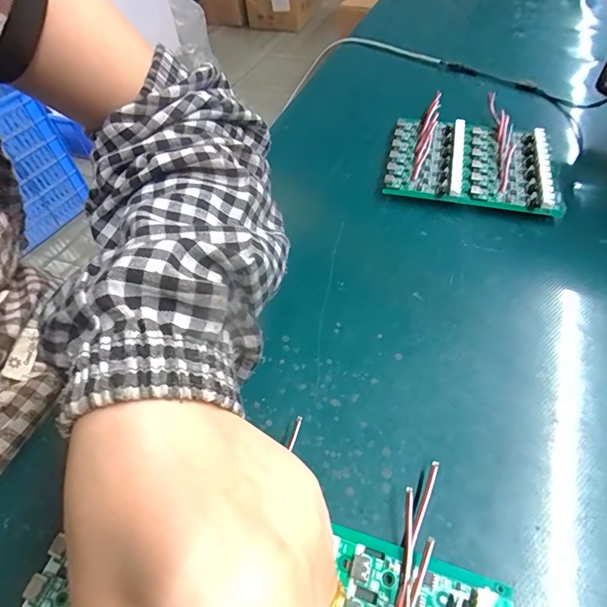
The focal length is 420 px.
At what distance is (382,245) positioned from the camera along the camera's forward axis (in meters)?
0.290

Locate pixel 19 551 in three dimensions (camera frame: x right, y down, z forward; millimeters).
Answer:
(-127, 111, 186)

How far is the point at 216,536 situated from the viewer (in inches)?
4.67

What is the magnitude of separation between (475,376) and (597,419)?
0.060 metres

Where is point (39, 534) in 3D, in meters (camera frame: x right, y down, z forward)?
(-0.120, 0.105, 0.190)

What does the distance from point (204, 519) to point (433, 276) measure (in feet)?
0.670

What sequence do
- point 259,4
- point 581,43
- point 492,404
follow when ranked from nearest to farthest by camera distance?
point 492,404, point 581,43, point 259,4

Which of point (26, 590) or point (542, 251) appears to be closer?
point (26, 590)

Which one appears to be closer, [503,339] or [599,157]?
[503,339]

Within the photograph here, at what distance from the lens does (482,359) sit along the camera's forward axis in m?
0.237

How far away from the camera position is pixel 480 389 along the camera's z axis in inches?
8.82

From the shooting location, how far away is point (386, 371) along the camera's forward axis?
0.233m

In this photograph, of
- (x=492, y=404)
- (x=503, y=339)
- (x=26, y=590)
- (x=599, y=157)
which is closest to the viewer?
(x=26, y=590)

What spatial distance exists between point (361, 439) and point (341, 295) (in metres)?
0.095

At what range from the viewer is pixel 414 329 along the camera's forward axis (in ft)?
0.819

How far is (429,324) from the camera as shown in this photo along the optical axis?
0.252 metres

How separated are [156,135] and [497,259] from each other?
22.4cm

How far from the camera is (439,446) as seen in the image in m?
0.207

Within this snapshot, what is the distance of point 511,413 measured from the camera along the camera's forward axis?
0.213m

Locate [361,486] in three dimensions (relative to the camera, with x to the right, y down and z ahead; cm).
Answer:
(2.7, 8.7, 19.8)

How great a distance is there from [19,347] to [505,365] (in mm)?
296

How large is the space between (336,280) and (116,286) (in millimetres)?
153

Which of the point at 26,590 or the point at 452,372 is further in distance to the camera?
the point at 452,372
